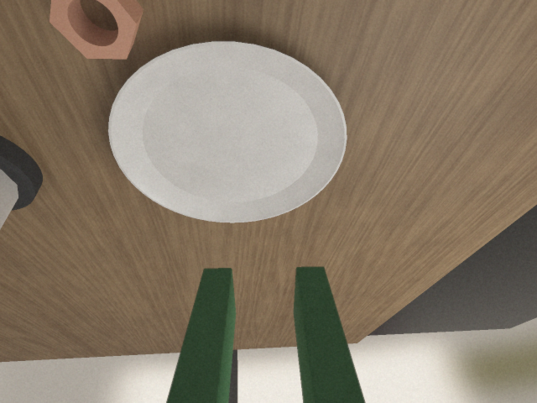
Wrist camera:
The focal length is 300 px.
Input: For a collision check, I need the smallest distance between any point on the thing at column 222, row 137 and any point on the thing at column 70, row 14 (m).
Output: 0.009 m
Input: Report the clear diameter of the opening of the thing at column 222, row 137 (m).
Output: 0.185 m
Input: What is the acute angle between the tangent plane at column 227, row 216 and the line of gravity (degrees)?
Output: 59°
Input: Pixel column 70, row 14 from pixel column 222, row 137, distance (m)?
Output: 0.120 m
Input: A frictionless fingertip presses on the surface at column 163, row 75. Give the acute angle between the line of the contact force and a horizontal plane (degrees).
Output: 62°
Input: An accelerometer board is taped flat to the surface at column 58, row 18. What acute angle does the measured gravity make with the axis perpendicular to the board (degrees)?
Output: 0°
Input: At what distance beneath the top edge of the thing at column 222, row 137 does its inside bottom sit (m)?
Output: 0.011 m
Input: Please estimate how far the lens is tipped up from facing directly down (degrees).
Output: 52°
